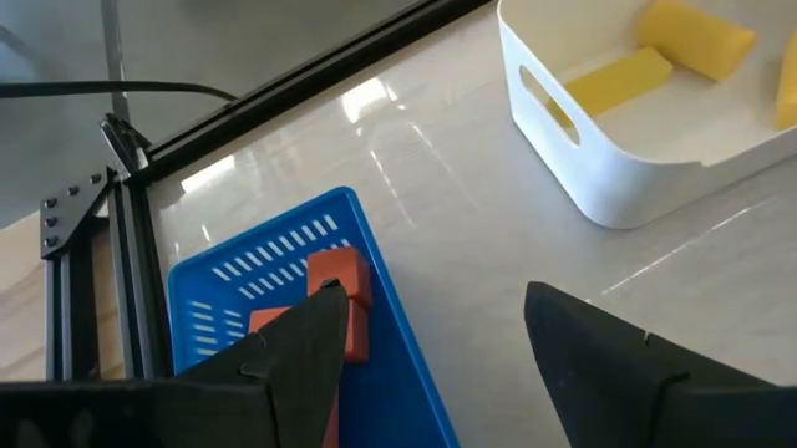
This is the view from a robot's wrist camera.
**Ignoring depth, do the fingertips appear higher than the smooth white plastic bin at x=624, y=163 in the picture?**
Nope.

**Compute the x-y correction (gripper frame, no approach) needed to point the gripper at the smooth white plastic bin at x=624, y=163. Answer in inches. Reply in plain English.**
In the gripper's frame, pointing the fingers straight at the smooth white plastic bin at x=624, y=163 calls for a shift of 3.3 in right and 0.9 in up.

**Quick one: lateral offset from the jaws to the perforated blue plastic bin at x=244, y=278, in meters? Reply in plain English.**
The lateral move that lines the hand up with the perforated blue plastic bin at x=244, y=278 is 0.104 m left.

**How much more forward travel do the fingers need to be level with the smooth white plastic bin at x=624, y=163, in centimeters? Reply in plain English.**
The approach-axis offset between the TCP and the smooth white plastic bin at x=624, y=163 is 7.4 cm.

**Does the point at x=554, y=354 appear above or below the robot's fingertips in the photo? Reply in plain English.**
The point at x=554, y=354 appears below the robot's fingertips in the photo.

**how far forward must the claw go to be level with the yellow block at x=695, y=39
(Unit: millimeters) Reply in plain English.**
Counting only the direction the gripper points, the yellow block at x=695, y=39 is ahead of the jaw tips by 177 mm.

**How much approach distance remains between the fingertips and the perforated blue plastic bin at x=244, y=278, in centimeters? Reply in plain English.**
To be level with the perforated blue plastic bin at x=244, y=278, the gripper must still advance 11.7 cm.

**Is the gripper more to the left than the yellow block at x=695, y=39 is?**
Yep

